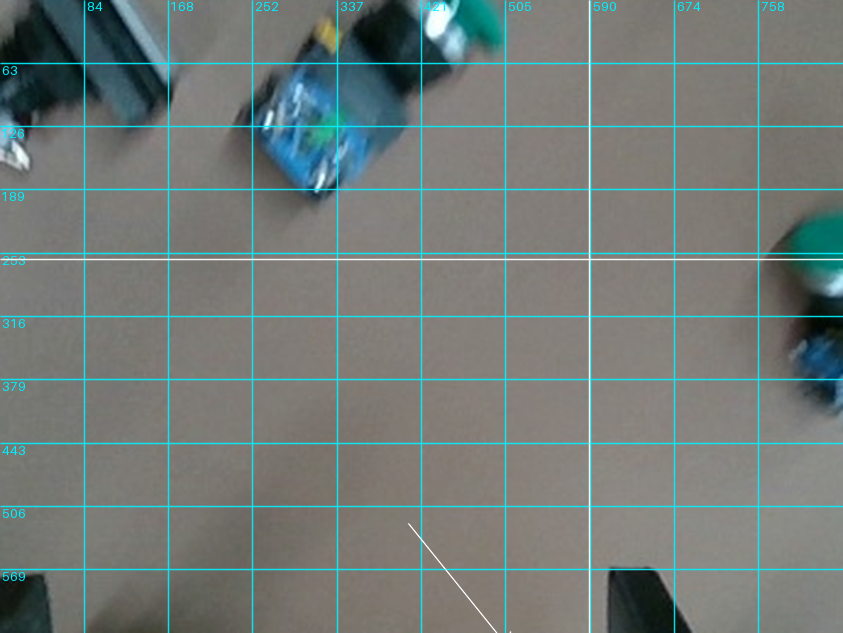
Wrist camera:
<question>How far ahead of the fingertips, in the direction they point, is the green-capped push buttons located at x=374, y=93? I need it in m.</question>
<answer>0.122 m.</answer>
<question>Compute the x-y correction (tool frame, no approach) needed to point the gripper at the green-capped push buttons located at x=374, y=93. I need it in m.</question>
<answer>Right: 0.007 m / up: 0.089 m.</answer>
